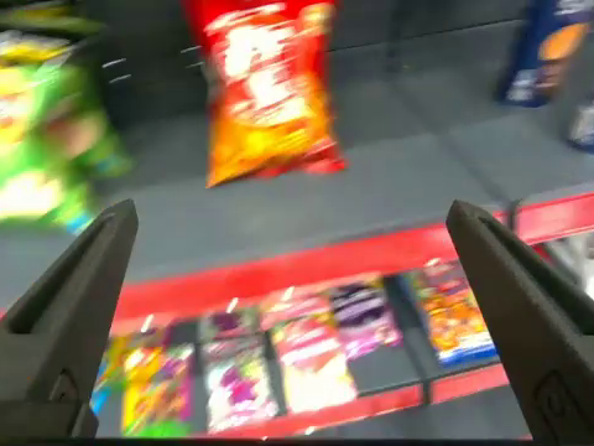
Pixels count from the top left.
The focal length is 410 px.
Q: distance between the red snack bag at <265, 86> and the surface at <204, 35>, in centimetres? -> approx. 8.1 centimetres
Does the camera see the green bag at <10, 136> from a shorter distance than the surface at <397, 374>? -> yes
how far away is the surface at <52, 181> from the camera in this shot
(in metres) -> approx. 0.370 metres
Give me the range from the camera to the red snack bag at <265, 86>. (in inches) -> approx. 15.6 inches
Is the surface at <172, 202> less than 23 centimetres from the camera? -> no
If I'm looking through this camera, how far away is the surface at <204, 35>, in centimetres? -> approx. 40.1 centimetres
